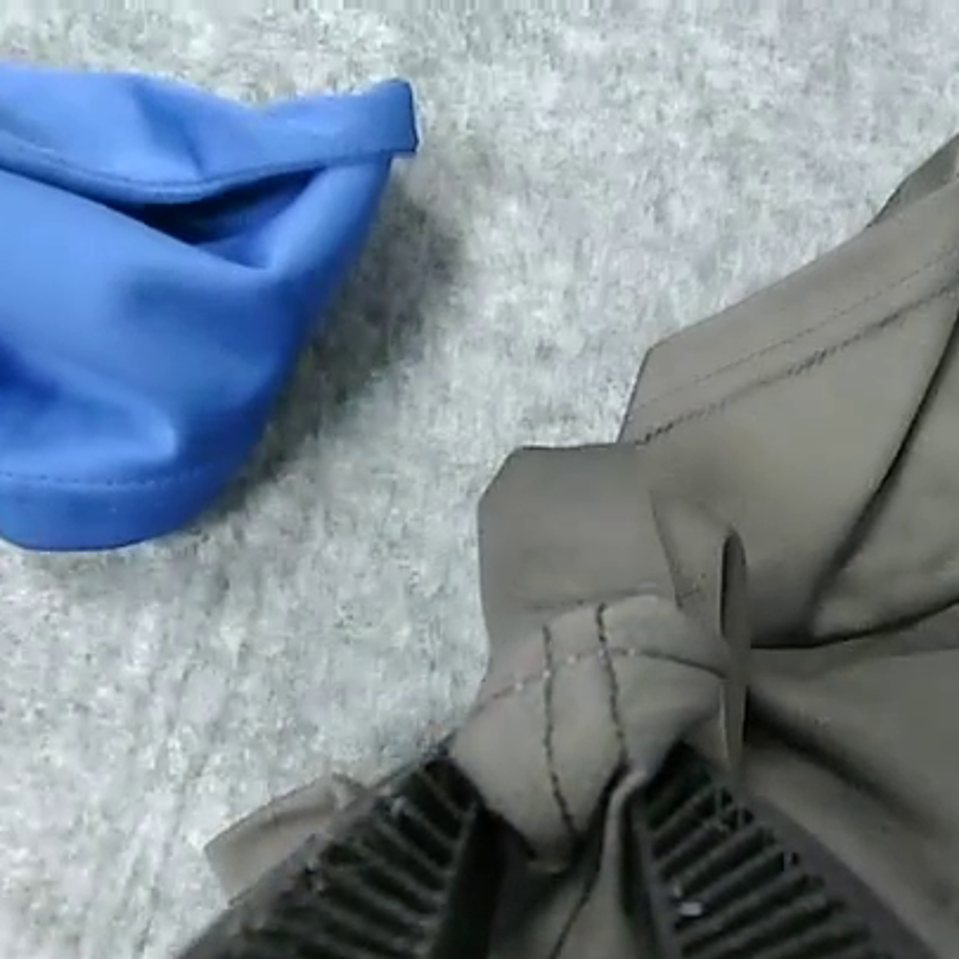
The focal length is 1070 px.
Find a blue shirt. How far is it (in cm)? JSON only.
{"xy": [105, 271], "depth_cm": 17.9}
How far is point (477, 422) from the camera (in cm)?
22.4
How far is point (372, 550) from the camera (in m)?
0.221
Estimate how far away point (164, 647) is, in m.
0.218
